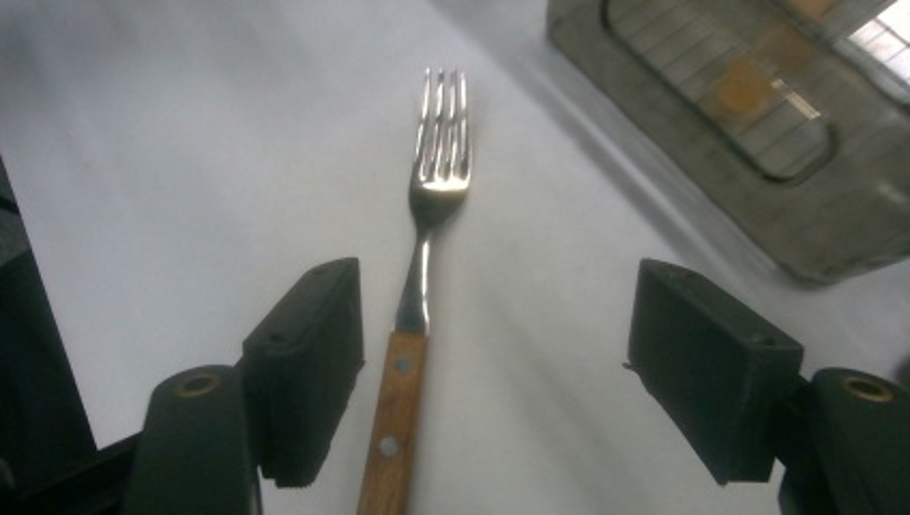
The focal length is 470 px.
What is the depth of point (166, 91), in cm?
22.1
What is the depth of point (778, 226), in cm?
15.0
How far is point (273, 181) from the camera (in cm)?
20.0
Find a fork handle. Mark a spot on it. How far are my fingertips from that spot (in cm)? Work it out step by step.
Where the fingertips would meet: at (491, 293), depth: about 11.2 cm
Fork handle: at (389, 458), depth: about 15.0 cm
Ahead = object depth - fingertip depth = 15.0 - 11.2 = 3.8 cm
Right of the fingertips: about -3.0 cm
Down from the fingertips: about 5.6 cm
Distance = sqrt(ahead^2 + right^2 + down^2) = sqrt(3.8^2 + (-3.0)^2 + 5.6^2) = 7.4 cm
